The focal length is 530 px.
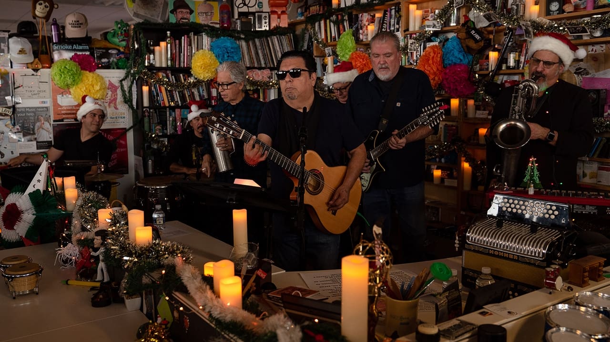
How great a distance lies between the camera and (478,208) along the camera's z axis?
17.6ft

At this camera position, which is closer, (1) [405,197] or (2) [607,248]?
(2) [607,248]

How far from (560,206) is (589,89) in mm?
3045

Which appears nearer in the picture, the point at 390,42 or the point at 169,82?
the point at 390,42

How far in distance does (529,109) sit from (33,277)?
2.72 meters

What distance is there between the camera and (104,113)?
5.65 m

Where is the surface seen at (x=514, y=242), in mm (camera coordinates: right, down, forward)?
(752, 258, 1899)

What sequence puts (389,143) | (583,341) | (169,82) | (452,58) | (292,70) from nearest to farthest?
(583,341), (292,70), (389,143), (452,58), (169,82)

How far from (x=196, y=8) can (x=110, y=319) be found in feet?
19.5

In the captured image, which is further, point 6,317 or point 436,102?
point 436,102

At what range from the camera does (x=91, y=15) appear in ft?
37.7

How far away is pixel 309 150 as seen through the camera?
2930mm

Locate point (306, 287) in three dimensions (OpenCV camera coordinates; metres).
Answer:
(0.01, 0.45, 2.04)

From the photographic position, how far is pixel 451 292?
1.63m

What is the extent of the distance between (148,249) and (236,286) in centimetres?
56

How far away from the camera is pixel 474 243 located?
6.57 ft

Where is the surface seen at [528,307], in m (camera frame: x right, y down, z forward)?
(0.66, 0.41, 1.57)

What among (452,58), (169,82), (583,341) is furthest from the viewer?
(169,82)

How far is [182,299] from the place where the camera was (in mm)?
1648

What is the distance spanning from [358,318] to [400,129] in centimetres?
261

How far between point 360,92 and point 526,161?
1229mm

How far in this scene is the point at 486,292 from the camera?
1.62 metres

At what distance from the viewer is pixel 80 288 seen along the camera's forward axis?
7.20 feet
